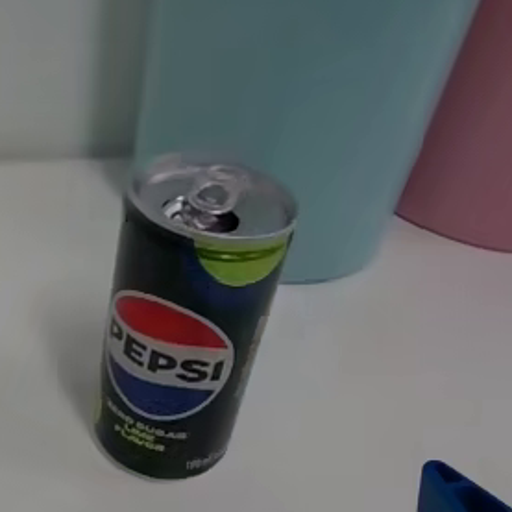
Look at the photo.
The true width of the can is 48 mm.
The camera is separated from the can by 204 mm.
The real-world length of the can comes to approximately 110 mm.
